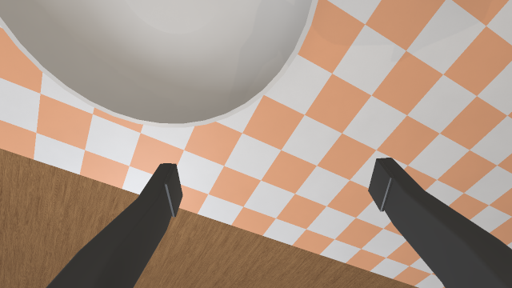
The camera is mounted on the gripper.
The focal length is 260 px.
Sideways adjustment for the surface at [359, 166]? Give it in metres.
right: 0.089
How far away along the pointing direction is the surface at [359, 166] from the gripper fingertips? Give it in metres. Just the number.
0.099
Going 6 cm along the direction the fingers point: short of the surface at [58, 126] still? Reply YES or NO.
YES
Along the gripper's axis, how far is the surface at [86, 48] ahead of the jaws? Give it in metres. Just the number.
0.075
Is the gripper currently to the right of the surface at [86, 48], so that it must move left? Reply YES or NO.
YES
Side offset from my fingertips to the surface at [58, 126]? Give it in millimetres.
left: 171
